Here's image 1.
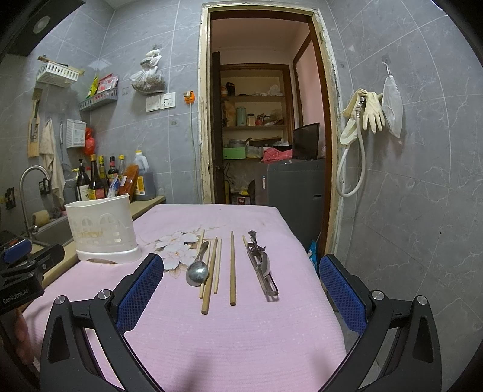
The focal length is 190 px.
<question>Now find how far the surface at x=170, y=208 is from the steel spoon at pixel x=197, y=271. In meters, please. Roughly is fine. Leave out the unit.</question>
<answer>0.43</answer>
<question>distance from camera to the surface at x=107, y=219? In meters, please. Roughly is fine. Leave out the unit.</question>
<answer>0.29</answer>
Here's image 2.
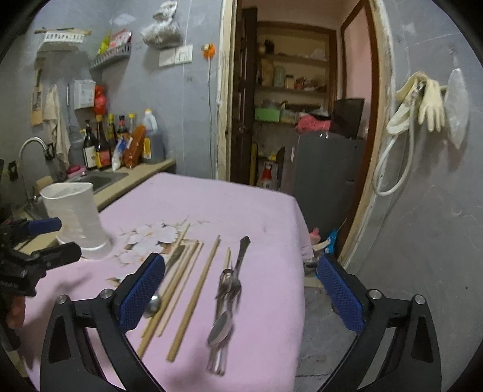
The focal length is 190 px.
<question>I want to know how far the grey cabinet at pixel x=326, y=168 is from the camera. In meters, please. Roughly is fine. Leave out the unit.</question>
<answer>1.06</answer>
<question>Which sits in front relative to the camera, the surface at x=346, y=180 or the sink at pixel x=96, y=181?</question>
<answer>sink at pixel x=96, y=181</answer>
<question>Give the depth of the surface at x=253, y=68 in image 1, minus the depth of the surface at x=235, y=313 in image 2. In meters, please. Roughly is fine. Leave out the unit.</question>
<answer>1.61</answer>
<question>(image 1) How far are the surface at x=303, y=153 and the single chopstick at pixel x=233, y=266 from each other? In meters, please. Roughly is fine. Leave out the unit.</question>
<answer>1.39</answer>
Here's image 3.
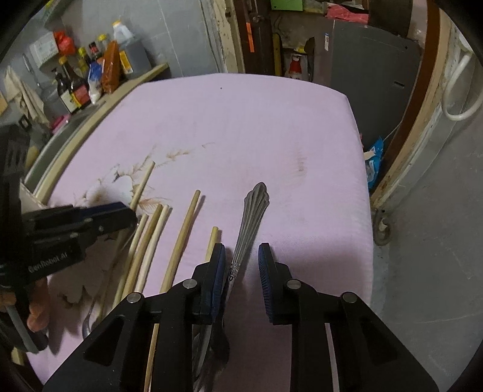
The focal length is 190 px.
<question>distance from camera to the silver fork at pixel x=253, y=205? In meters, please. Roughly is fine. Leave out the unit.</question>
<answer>0.14</answer>
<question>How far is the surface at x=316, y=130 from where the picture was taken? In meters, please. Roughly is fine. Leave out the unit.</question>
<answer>0.18</answer>
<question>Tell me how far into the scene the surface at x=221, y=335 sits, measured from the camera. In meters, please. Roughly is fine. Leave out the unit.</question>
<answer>0.09</answer>
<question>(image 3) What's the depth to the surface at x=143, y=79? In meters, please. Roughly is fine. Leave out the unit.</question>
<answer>0.42</answer>
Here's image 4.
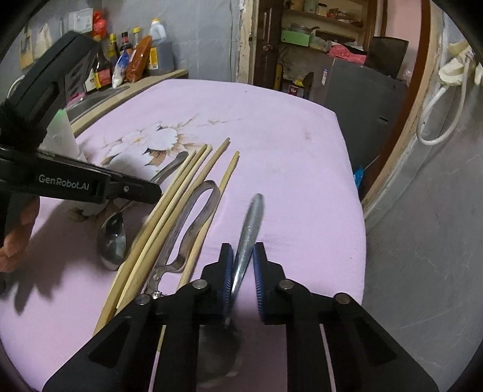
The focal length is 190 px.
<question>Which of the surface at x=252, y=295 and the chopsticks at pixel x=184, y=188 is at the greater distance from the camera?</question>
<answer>chopsticks at pixel x=184, y=188</answer>
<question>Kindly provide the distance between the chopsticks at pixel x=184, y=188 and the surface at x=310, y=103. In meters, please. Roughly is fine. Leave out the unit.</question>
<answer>0.33</answer>
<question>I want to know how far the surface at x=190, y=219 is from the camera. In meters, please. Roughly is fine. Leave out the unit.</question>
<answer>0.15</answer>
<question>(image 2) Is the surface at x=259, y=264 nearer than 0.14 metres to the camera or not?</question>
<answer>Nope</answer>
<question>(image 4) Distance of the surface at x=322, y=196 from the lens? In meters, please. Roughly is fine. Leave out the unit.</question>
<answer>0.16</answer>
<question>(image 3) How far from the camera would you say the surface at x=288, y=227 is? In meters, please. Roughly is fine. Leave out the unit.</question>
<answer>0.13</answer>
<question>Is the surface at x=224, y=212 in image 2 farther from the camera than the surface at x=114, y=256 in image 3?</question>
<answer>Yep</answer>
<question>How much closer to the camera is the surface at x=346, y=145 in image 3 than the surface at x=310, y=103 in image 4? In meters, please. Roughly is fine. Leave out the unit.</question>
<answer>0.17</answer>
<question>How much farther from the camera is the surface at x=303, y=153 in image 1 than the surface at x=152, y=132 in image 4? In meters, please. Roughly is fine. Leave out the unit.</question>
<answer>1.23</answer>
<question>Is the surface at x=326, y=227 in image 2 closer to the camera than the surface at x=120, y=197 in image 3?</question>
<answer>Nope</answer>
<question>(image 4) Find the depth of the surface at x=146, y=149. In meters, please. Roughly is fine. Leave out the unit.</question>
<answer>0.21</answer>
